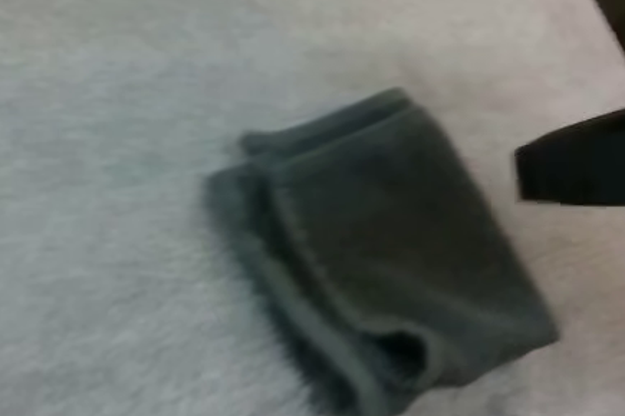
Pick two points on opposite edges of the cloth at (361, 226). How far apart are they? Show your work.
Actual span ≈ 13.7 cm
Edge pixels: (303, 125), (452, 385)
Apparent span = √((452 - 303)² + (385 - 125)²) = 300 px
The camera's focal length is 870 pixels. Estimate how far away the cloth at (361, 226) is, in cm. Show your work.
Distance from the camera = focal length × actual span / apparent span = 870 × 13.7 / 300 = 39.7 cm
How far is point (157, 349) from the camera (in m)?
0.327
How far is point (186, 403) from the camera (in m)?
0.324
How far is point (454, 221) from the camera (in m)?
0.431
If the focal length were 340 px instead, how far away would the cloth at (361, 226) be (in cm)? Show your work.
Distance from the camera = focal length × actual span / apparent span = 340 × 13.7 / 300 = 15.5 cm
